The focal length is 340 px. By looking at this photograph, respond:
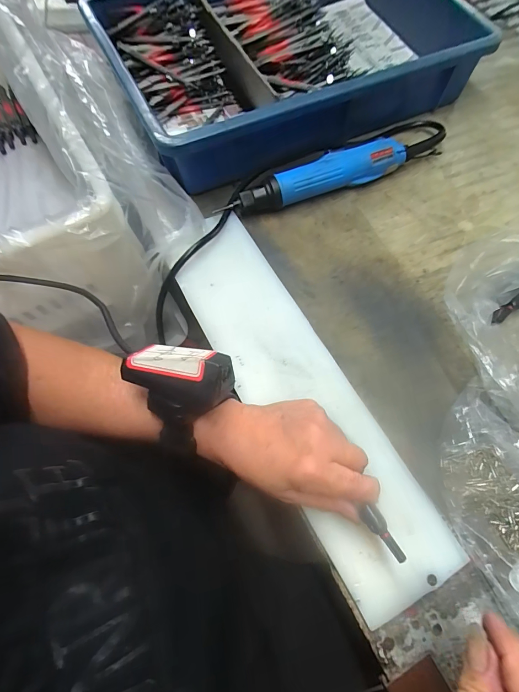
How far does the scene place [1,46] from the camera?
1.265ft

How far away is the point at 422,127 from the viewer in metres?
0.430

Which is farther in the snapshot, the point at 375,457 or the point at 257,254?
the point at 257,254

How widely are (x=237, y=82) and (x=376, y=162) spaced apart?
21.9 centimetres

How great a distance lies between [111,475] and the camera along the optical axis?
233 mm

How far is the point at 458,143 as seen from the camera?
432mm

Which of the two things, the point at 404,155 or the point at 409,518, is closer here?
the point at 409,518

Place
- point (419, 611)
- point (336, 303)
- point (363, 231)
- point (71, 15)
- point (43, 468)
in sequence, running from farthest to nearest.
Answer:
point (71, 15), point (363, 231), point (336, 303), point (419, 611), point (43, 468)

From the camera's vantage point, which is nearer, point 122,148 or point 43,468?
point 43,468

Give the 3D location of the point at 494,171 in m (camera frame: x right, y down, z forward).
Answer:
(0.298, -0.218, 0.411)

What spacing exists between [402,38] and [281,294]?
0.492 m

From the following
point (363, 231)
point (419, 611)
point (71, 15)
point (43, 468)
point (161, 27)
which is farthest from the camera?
point (71, 15)

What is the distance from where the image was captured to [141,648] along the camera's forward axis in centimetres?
18.2

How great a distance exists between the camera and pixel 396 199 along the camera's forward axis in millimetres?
405

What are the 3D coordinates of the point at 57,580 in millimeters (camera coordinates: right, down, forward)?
(-97, 116, 172)

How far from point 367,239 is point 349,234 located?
21mm

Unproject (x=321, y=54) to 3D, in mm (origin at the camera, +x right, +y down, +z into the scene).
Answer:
(74, -330, 400)

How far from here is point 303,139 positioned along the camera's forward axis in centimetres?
42.1

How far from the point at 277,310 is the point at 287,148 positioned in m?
0.225

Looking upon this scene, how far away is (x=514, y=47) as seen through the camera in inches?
19.92

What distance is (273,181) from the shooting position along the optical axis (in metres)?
0.373

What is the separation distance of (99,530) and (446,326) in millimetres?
337

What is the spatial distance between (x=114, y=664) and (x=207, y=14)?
623 millimetres
